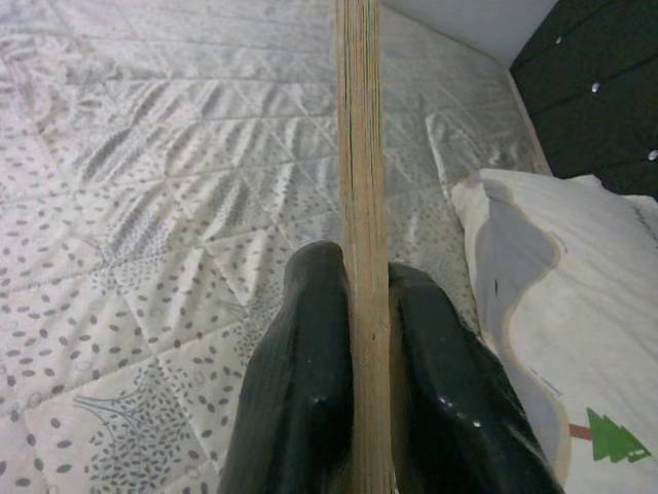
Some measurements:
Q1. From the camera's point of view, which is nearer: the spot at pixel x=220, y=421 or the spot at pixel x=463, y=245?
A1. The spot at pixel x=220, y=421.

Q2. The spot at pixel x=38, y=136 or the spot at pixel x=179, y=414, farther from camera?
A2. The spot at pixel x=38, y=136.

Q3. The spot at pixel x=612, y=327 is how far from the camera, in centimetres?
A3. Approx. 41.9 cm.

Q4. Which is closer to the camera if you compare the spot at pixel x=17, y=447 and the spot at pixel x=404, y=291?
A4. The spot at pixel x=404, y=291.

